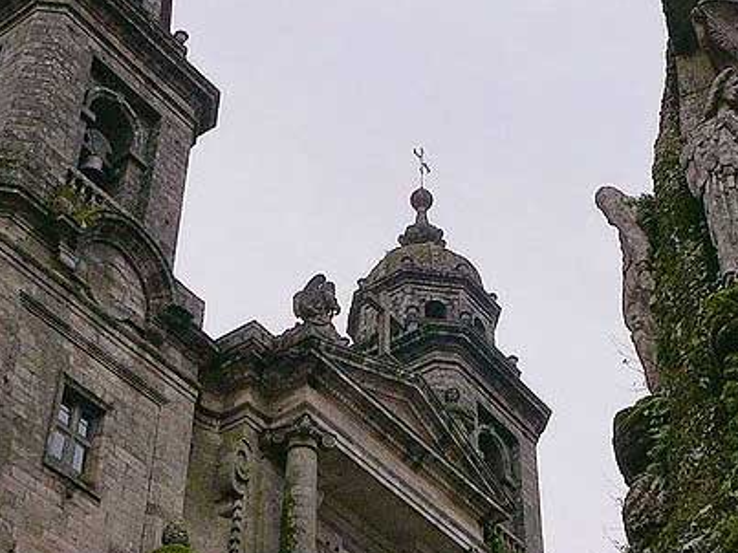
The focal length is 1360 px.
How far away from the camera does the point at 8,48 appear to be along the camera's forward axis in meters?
17.1

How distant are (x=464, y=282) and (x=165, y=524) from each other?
49.5 ft

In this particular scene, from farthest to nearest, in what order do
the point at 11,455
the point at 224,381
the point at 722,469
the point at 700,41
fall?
the point at 224,381 > the point at 11,455 > the point at 700,41 > the point at 722,469

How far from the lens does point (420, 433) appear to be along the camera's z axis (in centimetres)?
1847

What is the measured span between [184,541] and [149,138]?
6413 millimetres

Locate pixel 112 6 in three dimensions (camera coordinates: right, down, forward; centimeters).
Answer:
(-342, -360, 1806)

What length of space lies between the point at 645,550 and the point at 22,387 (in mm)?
9762

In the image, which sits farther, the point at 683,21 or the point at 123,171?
the point at 123,171

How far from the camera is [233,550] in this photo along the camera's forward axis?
14.9 meters

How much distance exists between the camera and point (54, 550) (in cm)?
1265

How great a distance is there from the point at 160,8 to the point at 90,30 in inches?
116

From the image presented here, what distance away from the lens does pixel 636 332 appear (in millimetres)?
5739

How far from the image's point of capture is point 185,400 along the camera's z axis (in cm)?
1549

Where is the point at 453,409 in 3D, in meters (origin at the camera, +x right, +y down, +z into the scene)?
(1.55, 2.44, 25.14)

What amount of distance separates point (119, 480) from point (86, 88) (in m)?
5.63

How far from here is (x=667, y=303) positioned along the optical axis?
5.54 meters

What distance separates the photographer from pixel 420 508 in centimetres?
1747

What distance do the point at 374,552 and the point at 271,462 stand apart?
2.47 m

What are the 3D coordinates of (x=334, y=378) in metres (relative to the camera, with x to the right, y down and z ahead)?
(-0.42, 1.23, 16.63)

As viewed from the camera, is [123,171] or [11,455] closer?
[11,455]

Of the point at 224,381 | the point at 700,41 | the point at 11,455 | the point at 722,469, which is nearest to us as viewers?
the point at 722,469

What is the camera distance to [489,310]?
28.8 m

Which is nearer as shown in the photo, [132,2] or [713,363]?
[713,363]
